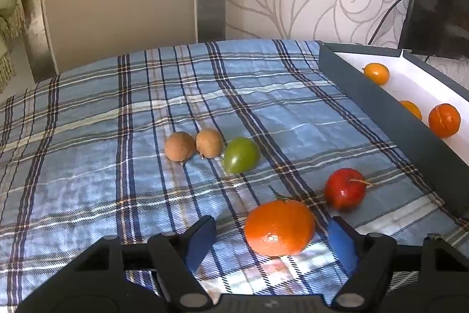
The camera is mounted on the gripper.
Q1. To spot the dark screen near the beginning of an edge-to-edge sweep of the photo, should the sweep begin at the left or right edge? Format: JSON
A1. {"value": "right"}

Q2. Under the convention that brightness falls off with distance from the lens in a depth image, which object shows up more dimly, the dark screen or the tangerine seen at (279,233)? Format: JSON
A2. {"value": "the dark screen"}

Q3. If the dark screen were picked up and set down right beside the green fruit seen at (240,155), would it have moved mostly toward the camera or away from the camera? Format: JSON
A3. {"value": "toward the camera"}

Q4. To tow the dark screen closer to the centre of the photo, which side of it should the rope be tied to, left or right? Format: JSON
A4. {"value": "left"}

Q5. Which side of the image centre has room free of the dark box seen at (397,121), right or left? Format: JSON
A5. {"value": "left"}

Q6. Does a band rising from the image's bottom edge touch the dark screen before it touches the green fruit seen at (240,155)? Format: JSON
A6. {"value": "no"}

